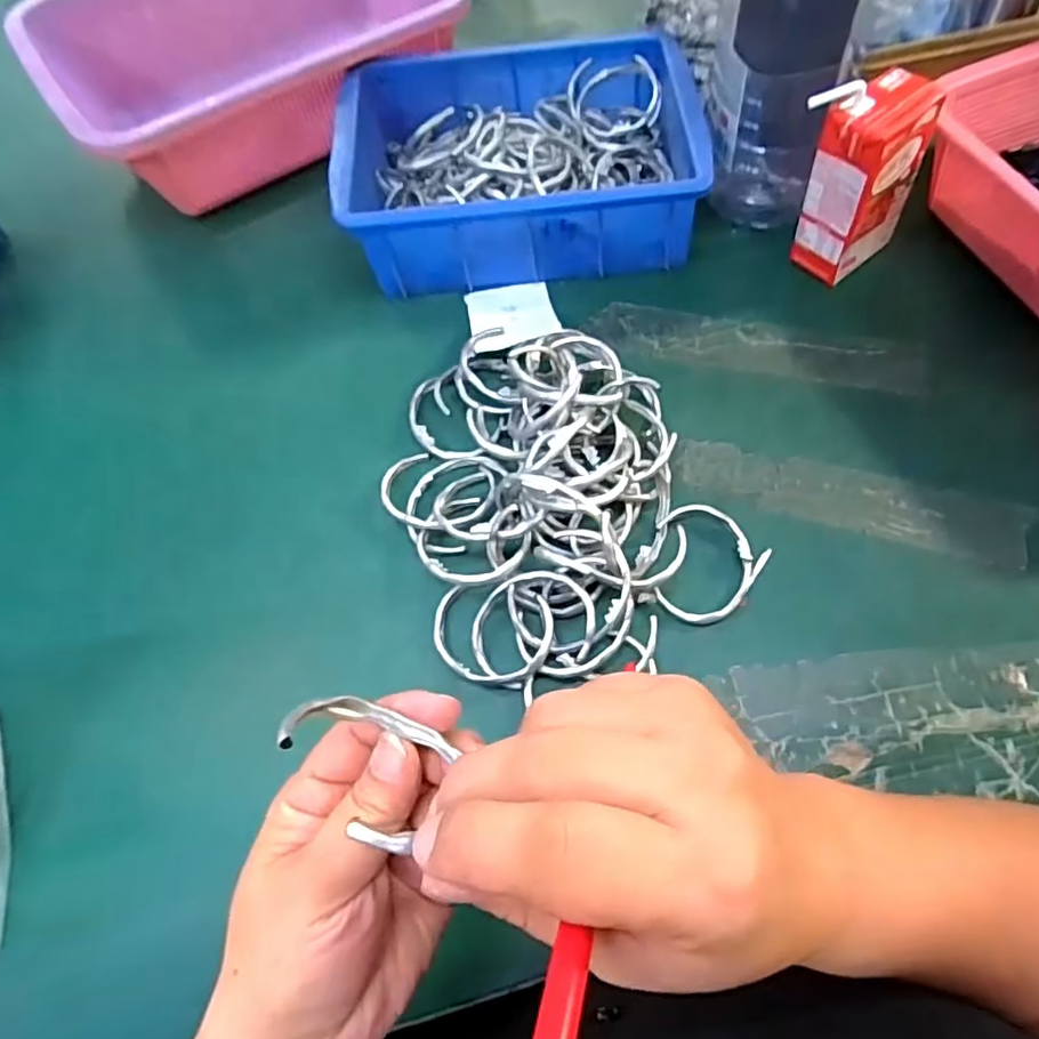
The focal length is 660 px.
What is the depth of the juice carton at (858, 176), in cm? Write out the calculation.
Edges: (902, 68), (823, 282)
Physical size: about 14.8 cm
Size in the image = sqrt((902 - 823)^2 + (282 - 68)^2) = 228 px
Depth = focal length * physical size / size in the image = 660 * 14.8 / 228 = 42.8 cm
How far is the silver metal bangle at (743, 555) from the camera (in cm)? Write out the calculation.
Edges: (730, 517), (669, 614)
Physical size: about 6.4 cm
Size in the image = sqrt((730 - 669)^2 + (614 - 517)^2) = 115 px
Depth = focal length * physical size / size in the image = 660 * 6.4 / 115 = 36.7 cm
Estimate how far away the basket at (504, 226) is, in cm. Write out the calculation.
Edges: (327, 186), (712, 143)
Physical size: about 28.1 cm
Size in the image = sqrt((712 - 327)^2 + (186 - 143)^2) = 387 px
Depth = focal length * physical size / size in the image = 660 * 28.1 / 387 = 47.9 cm
